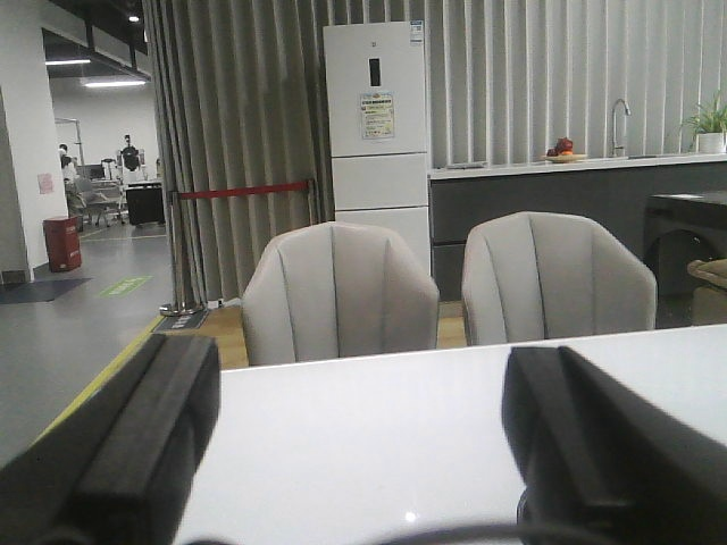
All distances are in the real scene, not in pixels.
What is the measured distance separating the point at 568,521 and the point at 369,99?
326.5 centimetres

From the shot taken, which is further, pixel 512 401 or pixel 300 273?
pixel 300 273

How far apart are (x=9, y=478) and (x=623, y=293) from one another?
1462 millimetres

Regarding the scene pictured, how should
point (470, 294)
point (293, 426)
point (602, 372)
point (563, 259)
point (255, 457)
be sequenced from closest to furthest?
point (602, 372), point (255, 457), point (293, 426), point (470, 294), point (563, 259)

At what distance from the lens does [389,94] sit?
322.5 cm

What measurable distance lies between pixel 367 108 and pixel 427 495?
2871 mm

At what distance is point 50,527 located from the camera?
0.081m

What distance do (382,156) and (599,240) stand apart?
6.556ft

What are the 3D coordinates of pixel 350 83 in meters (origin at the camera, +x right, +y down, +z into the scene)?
(-0.081, -0.943, 3.216)

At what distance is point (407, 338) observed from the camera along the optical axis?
1.367m

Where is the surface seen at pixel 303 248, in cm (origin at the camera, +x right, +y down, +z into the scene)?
(-15.5, 0.3, 142.1)

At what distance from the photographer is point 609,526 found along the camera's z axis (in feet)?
0.288

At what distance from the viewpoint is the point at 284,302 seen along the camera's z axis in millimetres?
1372

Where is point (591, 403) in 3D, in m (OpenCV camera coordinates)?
(0.042, 0.029, 0.104)

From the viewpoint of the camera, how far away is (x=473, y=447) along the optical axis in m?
0.654

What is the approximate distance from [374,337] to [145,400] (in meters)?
1.321

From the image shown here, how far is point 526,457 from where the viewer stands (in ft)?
0.369

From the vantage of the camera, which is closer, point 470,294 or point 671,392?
point 671,392

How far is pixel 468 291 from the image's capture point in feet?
4.379

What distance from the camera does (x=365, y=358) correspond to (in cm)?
94.5

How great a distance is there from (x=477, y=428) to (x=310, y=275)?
0.788 metres

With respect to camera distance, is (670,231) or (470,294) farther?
(670,231)

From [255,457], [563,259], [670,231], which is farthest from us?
[670,231]
